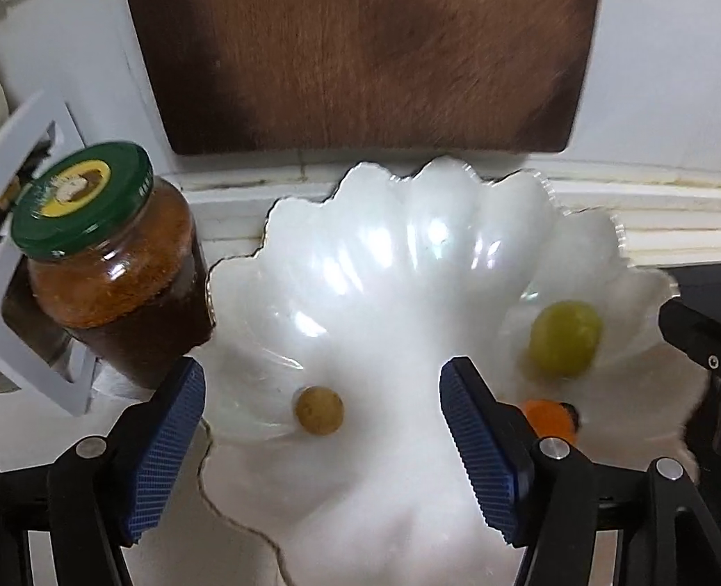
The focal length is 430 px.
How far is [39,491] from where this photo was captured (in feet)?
0.203

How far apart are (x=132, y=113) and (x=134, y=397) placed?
20.4cm

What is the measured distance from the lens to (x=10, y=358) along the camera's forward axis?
0.173m

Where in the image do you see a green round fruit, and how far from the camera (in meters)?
(565, 339), 0.224 meters

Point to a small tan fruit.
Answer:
(318, 408)

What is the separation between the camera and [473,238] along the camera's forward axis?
0.303 m

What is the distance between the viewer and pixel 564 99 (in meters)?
0.222

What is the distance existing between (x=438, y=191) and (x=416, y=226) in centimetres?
3.0

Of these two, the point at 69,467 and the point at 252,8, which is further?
the point at 252,8

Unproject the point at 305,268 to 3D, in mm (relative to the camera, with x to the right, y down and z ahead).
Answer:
(-35, -15, 272)

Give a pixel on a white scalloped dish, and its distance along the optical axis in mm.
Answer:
[397, 240], 301 mm

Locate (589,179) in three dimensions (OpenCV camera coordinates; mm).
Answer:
(195, -90, 314)

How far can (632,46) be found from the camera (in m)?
0.218

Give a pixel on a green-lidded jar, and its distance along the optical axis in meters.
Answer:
(112, 261), 0.176 meters

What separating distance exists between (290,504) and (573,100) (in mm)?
277

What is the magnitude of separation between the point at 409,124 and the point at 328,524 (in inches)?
8.99

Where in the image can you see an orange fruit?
(550,417)

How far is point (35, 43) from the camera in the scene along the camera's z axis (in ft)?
0.657

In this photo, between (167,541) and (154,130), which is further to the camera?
(154,130)

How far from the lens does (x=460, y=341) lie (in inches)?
10.94

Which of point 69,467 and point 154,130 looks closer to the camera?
point 69,467

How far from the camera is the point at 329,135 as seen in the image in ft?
0.823
